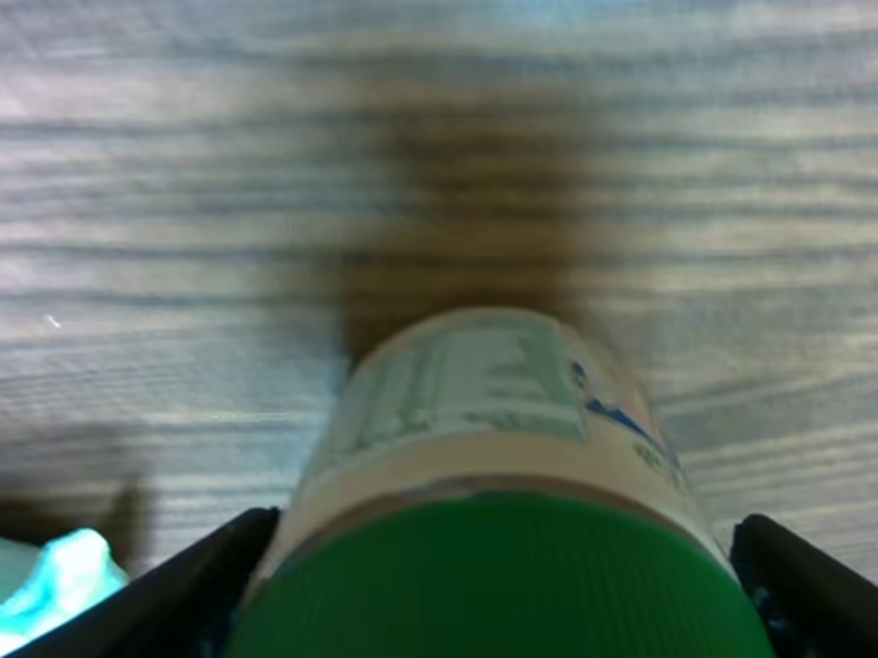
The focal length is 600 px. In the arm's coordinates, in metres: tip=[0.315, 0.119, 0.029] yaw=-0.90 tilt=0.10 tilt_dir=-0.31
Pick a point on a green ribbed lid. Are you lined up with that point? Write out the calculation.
Green ribbed lid: pixel (540, 576)
Where the gripper would land: (499, 426)
Error right in the image ≈ 0.001 m
Error up in the image ≈ 0.024 m, ignoring height (the point only appears below the landing spot because of the viewpoint)
Image right, in the arm's axes = (cos(yaw), sin(yaw)) = (cos(-0.90), sin(-0.90)) = (0.622, -0.783)
Image up, in the arm's axes = (-sin(yaw), cos(yaw)) = (0.783, 0.622)
Move = error right · image right + error up · image up = 0.001 · (0.622, -0.783) + 0.024 · (0.783, 0.622) = (0.019, 0.014) m
Target = tip + move = (0.315, 0.119) + (0.019, 0.014) = (0.334, 0.133) m
Length of the move = √(0.019² + 0.014²) = 0.024 m
Lined up (within 0.02 m)? 0.024 ≥ 0.02, so no
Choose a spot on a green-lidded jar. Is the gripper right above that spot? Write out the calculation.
Green-lidded jar: pixel (491, 532)
Where the gripper would land: (499, 426)
Error right in the image ≈ -0.004 m
Error up in the image ≈ 0.025 m, ignoring height (the point only appears below the landing spot because of the viewpoint)
Image right, in the arm's axes = (cos(yaw), sin(yaw)) = (cos(-0.90), sin(-0.90)) = (0.622, -0.783)
Image up, in the arm's axes = (-sin(yaw), cos(yaw)) = (0.783, 0.622)
Move = error right · image right + error up · image up = -0.004 · (0.622, -0.783) + 0.025 · (0.783, 0.622) = (0.017, 0.019) m
Target = tip + move = (0.315, 0.119) + (0.017, 0.019) = (0.332, 0.138) m
Length of the move = √(0.017² + 0.019²) = 0.025 m
Lined up (within 0.02 m)? 0.025 ≥ 0.02, so no
